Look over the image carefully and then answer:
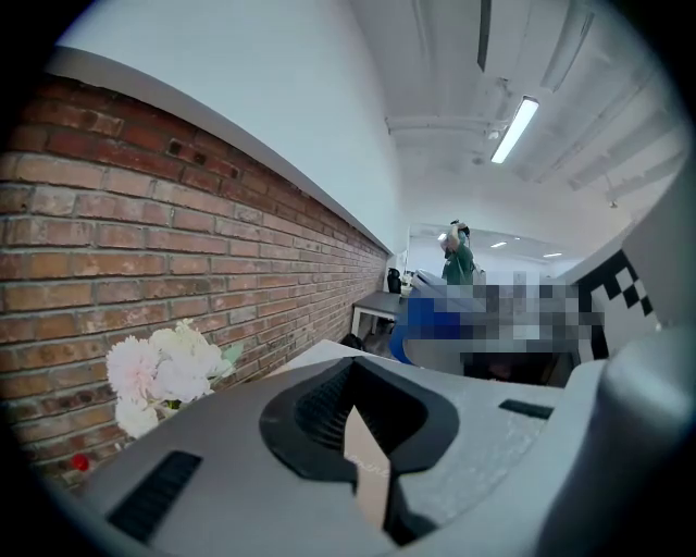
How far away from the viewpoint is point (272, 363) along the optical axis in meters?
0.678

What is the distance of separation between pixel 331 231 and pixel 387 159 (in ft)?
4.405

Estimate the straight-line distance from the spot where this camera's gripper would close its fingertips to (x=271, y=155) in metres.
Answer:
0.561

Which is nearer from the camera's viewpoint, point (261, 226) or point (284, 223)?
point (261, 226)

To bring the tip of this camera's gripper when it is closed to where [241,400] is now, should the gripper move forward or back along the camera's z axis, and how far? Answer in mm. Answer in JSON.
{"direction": "back", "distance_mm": 56}

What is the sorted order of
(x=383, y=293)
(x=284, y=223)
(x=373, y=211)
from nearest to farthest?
(x=284, y=223)
(x=373, y=211)
(x=383, y=293)

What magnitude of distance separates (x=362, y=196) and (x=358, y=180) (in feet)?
0.423

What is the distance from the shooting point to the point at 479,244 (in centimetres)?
395.7

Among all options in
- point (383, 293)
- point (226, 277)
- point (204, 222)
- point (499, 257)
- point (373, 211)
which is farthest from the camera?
point (499, 257)

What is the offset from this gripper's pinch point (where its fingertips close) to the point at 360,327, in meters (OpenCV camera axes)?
(0.138, 0.619, 1.981)

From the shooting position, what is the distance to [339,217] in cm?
110.7

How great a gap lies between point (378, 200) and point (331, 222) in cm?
70.7

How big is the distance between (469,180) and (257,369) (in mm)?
3971

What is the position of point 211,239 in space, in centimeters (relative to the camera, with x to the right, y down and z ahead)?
(-39.8, -10.6, 38.9)

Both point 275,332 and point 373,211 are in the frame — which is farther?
point 373,211

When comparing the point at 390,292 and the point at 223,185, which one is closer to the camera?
the point at 223,185

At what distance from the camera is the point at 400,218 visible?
2987mm

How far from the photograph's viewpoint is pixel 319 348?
67.7 cm

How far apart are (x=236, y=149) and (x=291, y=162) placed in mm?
189

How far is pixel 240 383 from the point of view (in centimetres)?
51.0

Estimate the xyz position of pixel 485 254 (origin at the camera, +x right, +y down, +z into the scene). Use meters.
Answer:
(3.936, -0.655, 3.945)

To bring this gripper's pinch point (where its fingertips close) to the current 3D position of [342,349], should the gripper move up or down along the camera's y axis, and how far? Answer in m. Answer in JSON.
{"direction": "down", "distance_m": 0.272}

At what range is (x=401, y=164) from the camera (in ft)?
8.673

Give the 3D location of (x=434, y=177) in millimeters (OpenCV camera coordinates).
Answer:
(1653, -1924, 2713)

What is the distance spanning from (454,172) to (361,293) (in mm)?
2973

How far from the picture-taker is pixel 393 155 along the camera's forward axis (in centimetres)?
190.2

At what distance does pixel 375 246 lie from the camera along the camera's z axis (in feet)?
7.234
